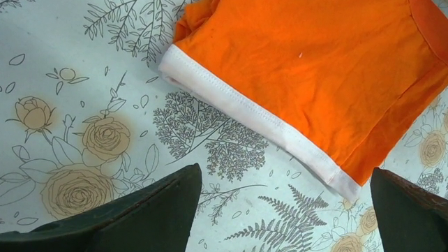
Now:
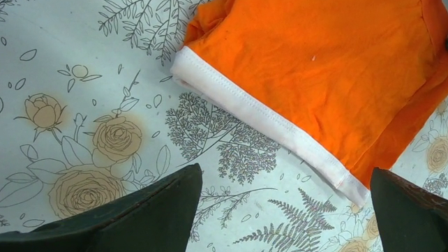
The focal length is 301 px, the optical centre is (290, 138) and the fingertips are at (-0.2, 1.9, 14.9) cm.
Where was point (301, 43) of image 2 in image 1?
[287, 41]
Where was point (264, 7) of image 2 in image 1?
[250, 6]
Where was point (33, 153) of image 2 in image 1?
[24, 154]
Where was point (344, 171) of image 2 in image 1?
[335, 167]
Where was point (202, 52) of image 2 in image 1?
[189, 50]
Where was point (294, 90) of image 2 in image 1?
[281, 86]
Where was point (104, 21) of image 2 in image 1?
[89, 25]
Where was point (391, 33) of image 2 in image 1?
[380, 30]
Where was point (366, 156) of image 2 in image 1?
[356, 152]
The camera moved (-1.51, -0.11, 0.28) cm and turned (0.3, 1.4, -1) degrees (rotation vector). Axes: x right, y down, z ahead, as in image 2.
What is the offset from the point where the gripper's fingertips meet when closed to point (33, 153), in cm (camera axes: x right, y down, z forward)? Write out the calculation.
In image 1: (24, 154)
Lens distortion: small
Without the rotation = (24, 154) rotated by (-0.3, -1.4, 1) degrees = (10, 151)
Disparity in x = 10 − 33 = -23 px
Pixels from centre = 10 − 290 = -280 px
Depth = (focal length × move right − pixels from centre × move ahead) ÷ disparity = (301 × (-1.51) − (-280) × 0.28) ÷ (-23) = (-454.51 − (-78.4)) ÷ (-23) = -376.11 ÷ (-23) = 16.4 cm
Right of the camera ≈ -14.2 cm
Down from the camera ≈ 0.8 cm
Offset = (right, down, depth) − fingertips = (-14.2, 0.8, 16.4) − (-0.2, 1.9, 14.9) = (-14.0, -1.1, 1.5) cm
Is that point where the fingertips would close? no
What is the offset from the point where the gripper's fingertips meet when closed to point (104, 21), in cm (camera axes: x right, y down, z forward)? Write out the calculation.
In image 1: (89, 25)
Lens distortion: small
Without the rotation = (89, 25) rotated by (-0.3, -1.4, 1) degrees = (81, 21)
Disparity in x = 81 − 104 = -23 px
Pixels from centre = 81 − 290 = -209 px
Depth = (focal length × move right − pixels from centre × move ahead) ÷ disparity = (301 × (-1.51) − (-209) × 0.28) ÷ (-23) = (-454.51 − (-58.52)) ÷ (-23) = -395.99 ÷ (-23) = 17.2 cm
Right of the camera ≈ -10.8 cm
Down from the camera ≈ -6.8 cm
Offset = (right, down, depth) − fingertips = (-10.8, -6.8, 17.2) − (-0.2, 1.9, 14.9) = (-10.6, -8.7, 2.3) cm
Is that point where the fingertips would close? no
